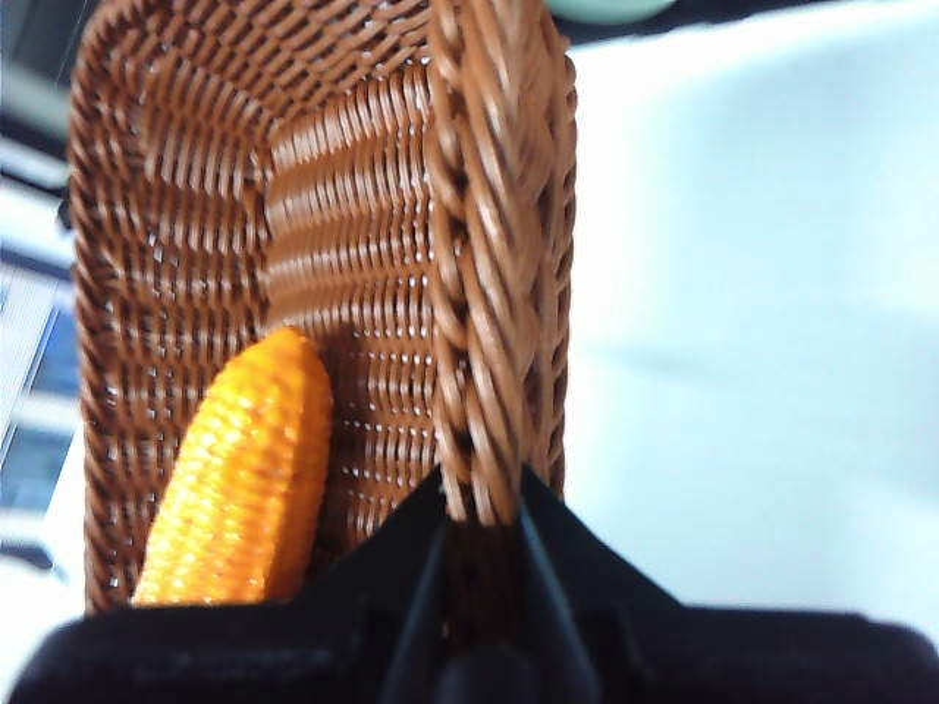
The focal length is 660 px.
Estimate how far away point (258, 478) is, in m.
0.189
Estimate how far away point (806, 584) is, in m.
0.285
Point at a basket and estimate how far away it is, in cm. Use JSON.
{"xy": [341, 169], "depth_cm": 22.2}
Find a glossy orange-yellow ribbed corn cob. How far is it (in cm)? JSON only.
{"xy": [232, 531], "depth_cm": 18.6}
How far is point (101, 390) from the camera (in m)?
0.224
